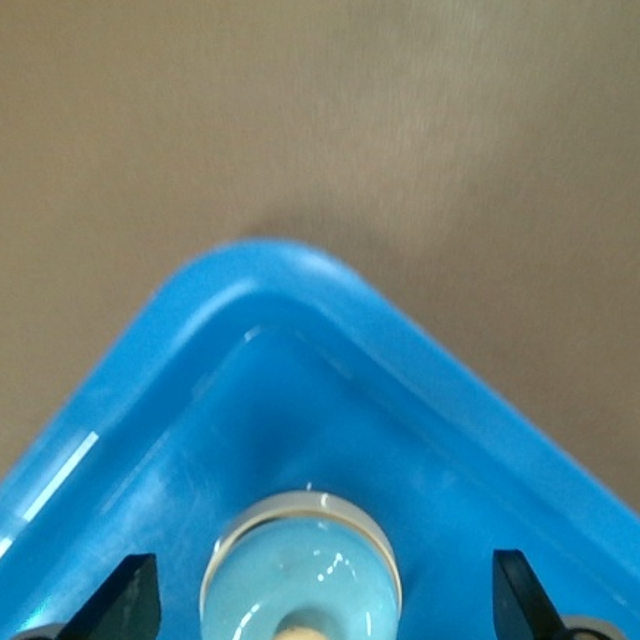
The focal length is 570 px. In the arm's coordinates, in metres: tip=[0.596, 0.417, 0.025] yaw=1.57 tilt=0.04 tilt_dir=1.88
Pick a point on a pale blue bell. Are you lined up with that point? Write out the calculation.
Pale blue bell: pixel (303, 598)
Spot straight below the gripper: (324, 562)
Gap right in the picture ≈ -0.005 m
Gap up in the picture ≈ -0.006 m
Picture right, in the arm's axes = (cos(yaw), sin(yaw)) = (cos(1.57), sin(1.57)) = (0.001, 1.000)
Picture up, in the arm's axes = (-sin(yaw), cos(yaw)) = (-1.000, 0.001)
Move = gap right × picture right + gap up × picture up = -0.005 × (0.001, 1.000) + (-0.006) × (-1.000, 0.001) = (0.006, -0.005) m
Goal = tip + move = (0.596, 0.417) + (0.006, -0.005) = (0.602, 0.412) m
Length of the move = √(0.006² + (-0.005)²) = 0.008 m
Lined up (within 0.02 m)? 0.008 < 0.02, so yes
